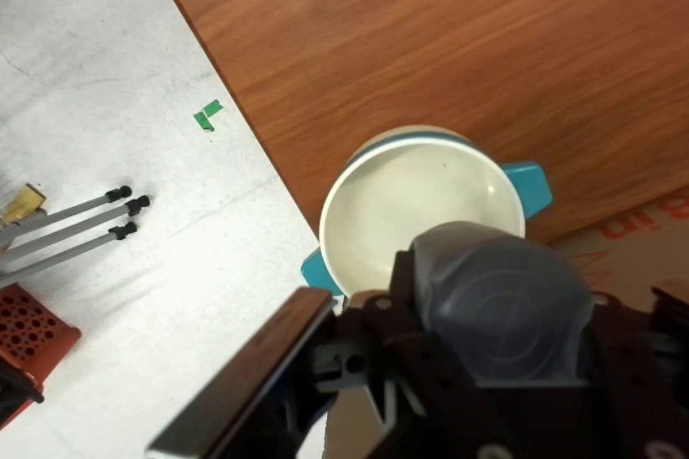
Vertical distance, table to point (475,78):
0.0 cm
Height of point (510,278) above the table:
21.9 cm
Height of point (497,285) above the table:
22.0 cm
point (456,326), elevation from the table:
22.7 cm
